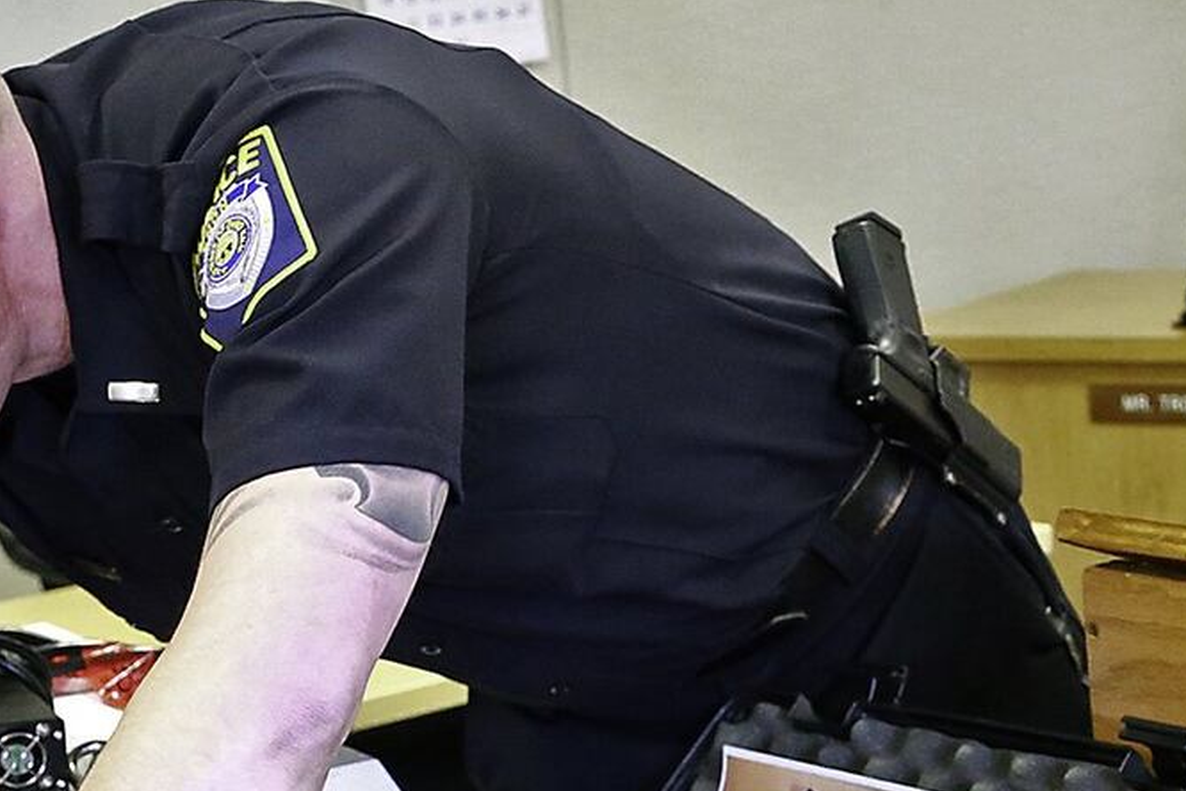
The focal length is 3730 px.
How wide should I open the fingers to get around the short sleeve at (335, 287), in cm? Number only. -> 20.6
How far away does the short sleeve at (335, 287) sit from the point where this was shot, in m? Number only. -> 2.028
